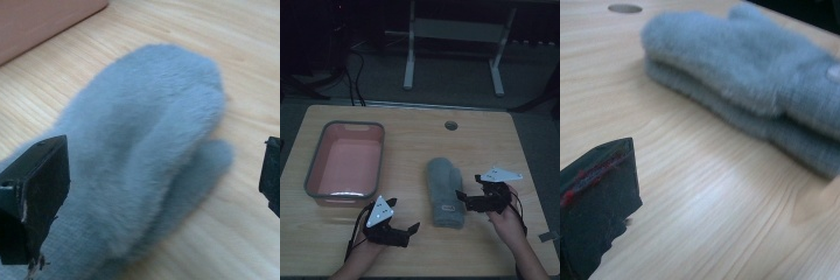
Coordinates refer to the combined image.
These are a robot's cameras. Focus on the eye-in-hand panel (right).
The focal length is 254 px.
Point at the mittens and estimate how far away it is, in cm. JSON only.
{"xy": [764, 88], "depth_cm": 17.9}
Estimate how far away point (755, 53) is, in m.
0.201
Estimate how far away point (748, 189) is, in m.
0.164
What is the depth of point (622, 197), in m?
0.079
